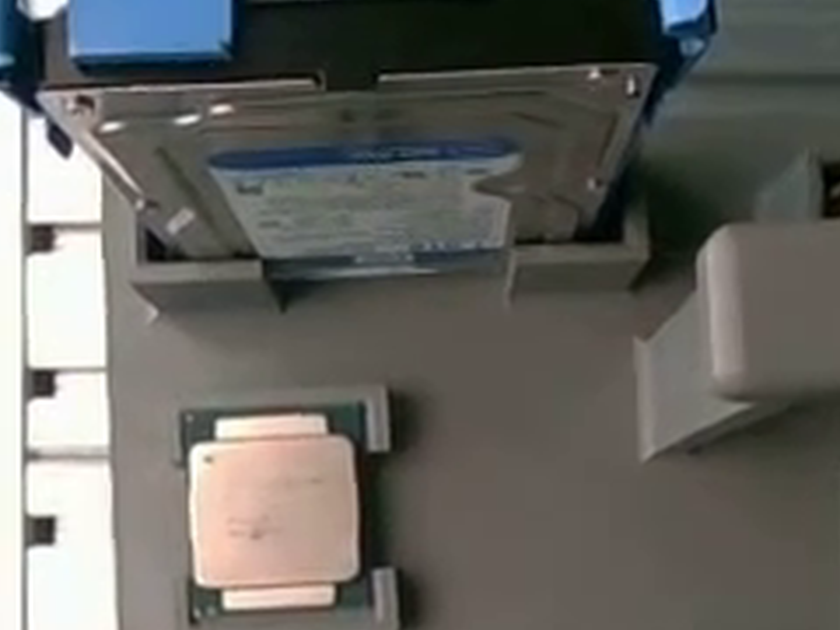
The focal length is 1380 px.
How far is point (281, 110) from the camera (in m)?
0.229
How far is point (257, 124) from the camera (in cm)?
23.7
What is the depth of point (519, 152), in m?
0.260
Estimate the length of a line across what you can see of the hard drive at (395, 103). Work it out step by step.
Physical size ≈ 10.5 cm
Edges: (45, 112), (664, 97)
Size in the image = √((664 − 45)² + (112 − 97)²) = 619 px
